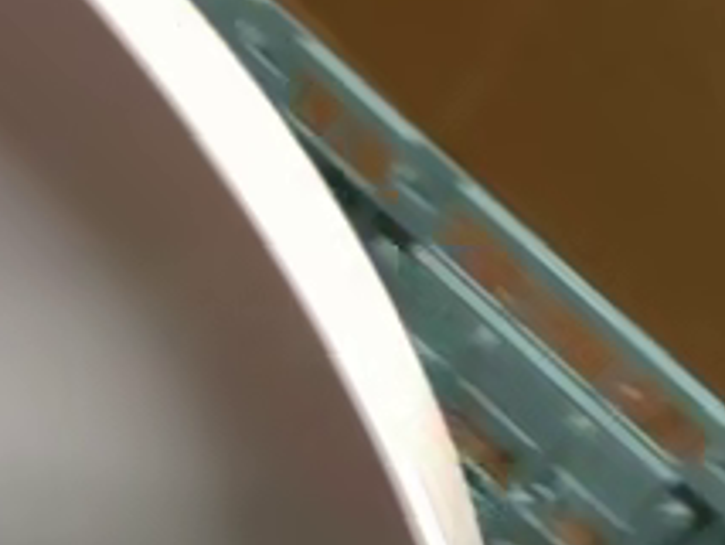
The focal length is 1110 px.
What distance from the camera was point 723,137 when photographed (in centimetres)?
51.3

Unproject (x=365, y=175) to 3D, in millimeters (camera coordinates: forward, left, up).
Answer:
(489, -3, 42)

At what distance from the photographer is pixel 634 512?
0.465 metres

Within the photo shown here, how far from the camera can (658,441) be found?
458mm

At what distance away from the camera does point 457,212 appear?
479 millimetres

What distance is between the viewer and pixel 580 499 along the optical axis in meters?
0.472

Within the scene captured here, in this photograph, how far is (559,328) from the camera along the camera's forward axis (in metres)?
0.467

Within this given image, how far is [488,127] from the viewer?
0.599 meters

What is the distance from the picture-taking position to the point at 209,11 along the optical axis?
505mm

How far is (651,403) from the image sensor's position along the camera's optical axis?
456 millimetres
